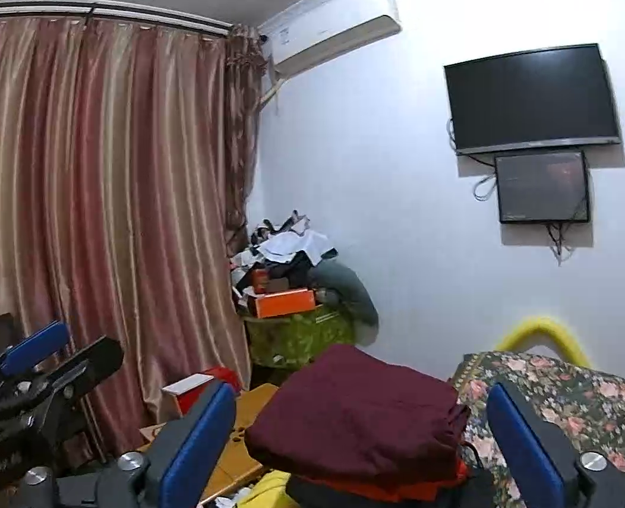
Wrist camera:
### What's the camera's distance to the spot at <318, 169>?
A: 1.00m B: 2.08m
B

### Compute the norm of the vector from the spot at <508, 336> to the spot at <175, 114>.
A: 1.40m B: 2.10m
B

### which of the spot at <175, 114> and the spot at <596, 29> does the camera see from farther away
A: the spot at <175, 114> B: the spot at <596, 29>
A

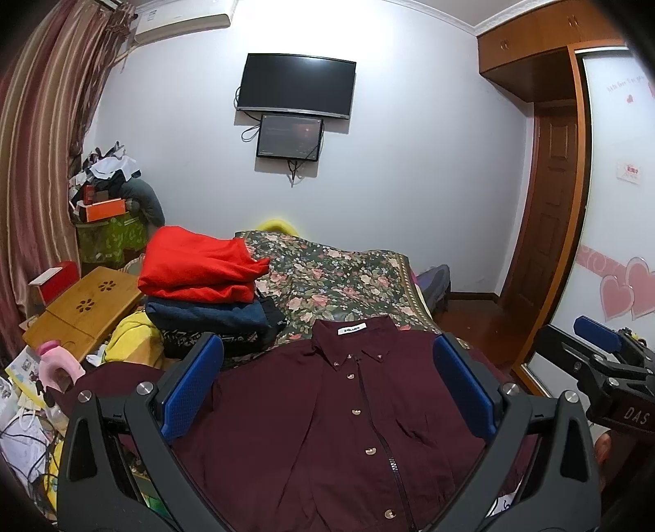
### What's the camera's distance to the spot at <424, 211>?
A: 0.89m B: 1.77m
B

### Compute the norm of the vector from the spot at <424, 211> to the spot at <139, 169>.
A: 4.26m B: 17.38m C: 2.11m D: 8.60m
C

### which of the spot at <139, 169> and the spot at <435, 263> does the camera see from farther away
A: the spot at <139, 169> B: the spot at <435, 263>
B

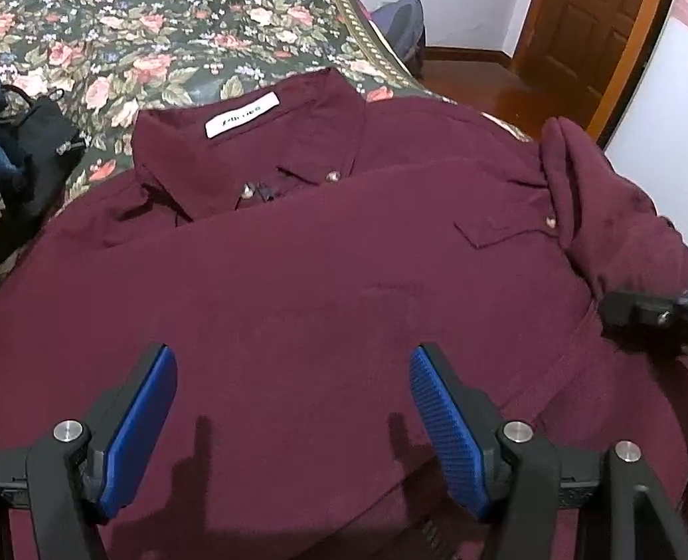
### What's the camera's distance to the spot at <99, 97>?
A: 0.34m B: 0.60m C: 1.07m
A

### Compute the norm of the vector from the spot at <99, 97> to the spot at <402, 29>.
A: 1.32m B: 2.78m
A

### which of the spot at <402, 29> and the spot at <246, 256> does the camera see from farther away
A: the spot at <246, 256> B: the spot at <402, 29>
B

